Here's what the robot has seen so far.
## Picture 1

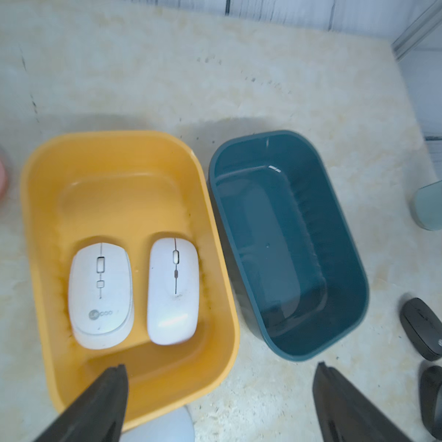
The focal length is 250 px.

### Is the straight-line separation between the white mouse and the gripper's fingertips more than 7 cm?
yes

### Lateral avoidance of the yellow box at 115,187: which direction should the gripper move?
right

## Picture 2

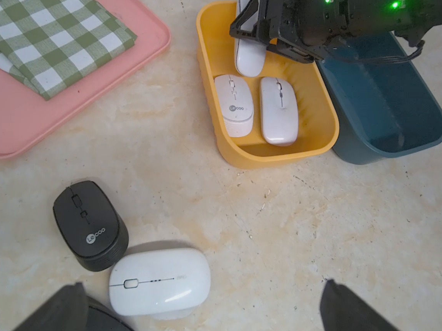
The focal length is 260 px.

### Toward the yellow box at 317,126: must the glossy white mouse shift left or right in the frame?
right

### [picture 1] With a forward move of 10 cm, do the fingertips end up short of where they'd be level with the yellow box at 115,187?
yes

